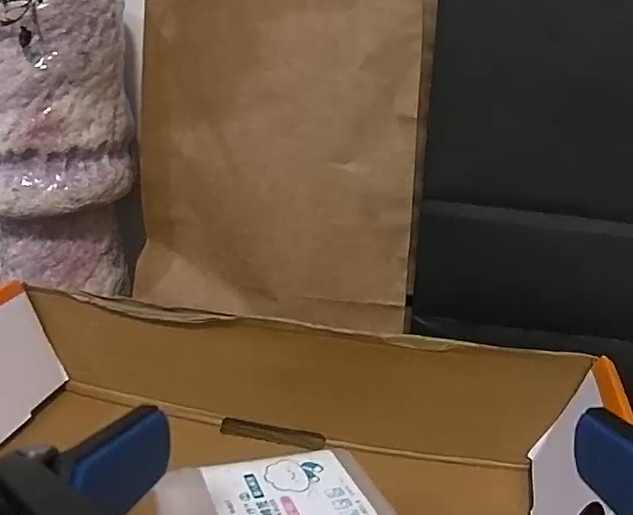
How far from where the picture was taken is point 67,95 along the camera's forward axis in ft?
1.247

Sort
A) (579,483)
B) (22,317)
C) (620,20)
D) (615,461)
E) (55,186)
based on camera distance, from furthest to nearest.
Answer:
(55,186), (22,317), (620,20), (579,483), (615,461)

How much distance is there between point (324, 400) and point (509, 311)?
108mm

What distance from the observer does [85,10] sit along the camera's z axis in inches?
14.65

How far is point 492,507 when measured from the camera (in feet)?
0.891

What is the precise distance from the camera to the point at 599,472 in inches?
4.34

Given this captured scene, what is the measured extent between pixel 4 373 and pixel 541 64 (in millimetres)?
330

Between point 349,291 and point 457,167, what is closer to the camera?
point 457,167

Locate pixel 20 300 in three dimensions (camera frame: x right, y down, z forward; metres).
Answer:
(-0.177, 0.025, 0.341)

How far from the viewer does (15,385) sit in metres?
0.321

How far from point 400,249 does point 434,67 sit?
115 millimetres

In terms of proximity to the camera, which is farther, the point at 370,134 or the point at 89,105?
the point at 89,105

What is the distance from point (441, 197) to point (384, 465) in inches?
5.55

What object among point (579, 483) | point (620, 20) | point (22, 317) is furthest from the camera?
point (22, 317)

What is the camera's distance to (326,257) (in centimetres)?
37.9

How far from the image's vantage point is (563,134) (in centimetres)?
28.6

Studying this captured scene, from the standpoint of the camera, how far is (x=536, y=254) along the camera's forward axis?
305 mm

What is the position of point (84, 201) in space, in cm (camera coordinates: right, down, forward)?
(-15.9, -3.8, 40.2)

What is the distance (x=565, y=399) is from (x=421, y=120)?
0.185 metres

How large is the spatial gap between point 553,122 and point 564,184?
0.032 meters

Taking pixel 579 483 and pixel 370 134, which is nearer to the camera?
pixel 579 483

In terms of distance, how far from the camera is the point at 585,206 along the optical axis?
291mm

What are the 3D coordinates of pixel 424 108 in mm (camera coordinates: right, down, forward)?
(65, -92, 371)
